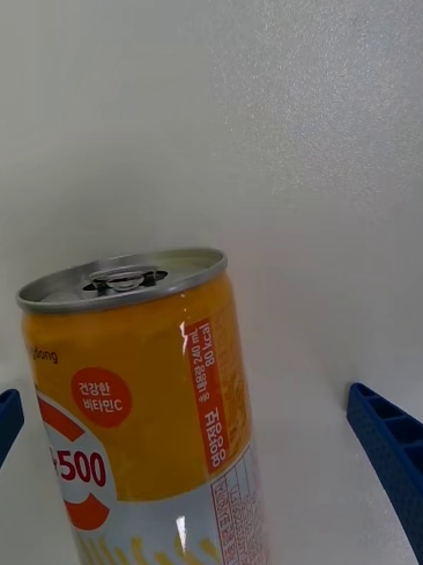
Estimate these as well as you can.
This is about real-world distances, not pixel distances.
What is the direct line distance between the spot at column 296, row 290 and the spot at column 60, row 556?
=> ~135 millimetres
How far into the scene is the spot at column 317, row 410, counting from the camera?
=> ~145 millimetres
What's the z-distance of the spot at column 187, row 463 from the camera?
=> ~99 millimetres
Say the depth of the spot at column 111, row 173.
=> ~134 millimetres
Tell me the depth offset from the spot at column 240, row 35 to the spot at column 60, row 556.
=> ~51 millimetres
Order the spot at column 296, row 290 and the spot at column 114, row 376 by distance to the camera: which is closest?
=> the spot at column 114, row 376
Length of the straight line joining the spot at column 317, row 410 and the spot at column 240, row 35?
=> ~112 millimetres
